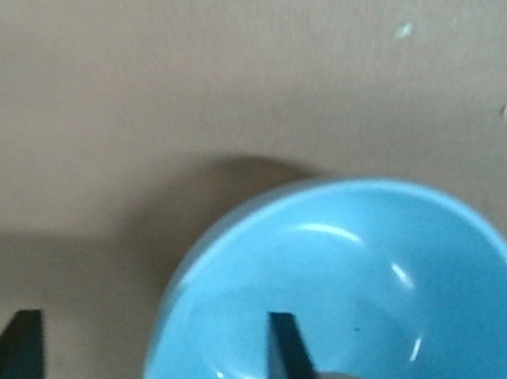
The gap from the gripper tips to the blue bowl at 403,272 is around 10 cm.
